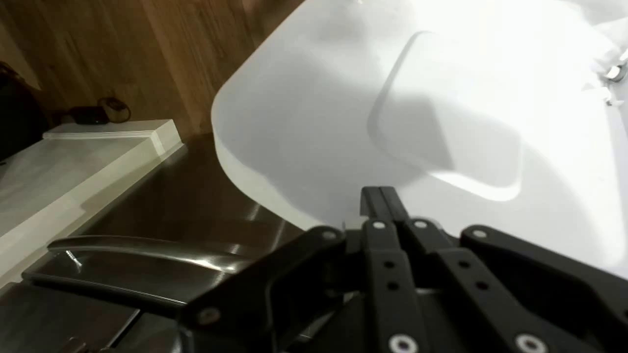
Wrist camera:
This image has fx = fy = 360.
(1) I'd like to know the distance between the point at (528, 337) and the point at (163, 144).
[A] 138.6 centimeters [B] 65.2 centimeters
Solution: A
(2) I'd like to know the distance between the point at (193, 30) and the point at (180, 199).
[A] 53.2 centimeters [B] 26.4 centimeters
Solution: A
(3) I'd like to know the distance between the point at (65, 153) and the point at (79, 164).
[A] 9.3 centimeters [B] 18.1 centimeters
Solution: B
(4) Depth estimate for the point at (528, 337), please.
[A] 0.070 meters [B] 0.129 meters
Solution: A
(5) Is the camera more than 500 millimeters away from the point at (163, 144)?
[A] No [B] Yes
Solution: B
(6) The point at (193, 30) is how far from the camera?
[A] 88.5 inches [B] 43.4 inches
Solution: B
